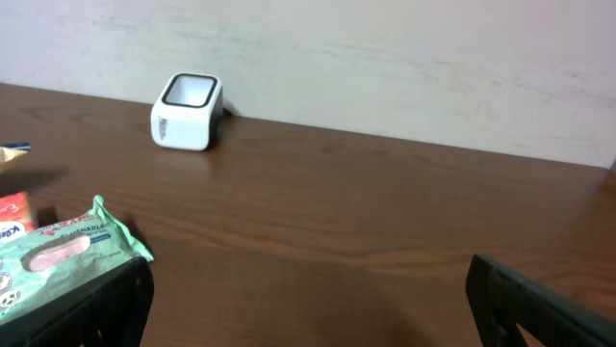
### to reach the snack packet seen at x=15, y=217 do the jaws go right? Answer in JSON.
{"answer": false}

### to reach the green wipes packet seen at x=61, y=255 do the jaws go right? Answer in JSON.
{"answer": false}

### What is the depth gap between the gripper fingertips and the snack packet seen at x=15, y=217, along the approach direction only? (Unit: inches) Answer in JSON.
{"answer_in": 6.4}

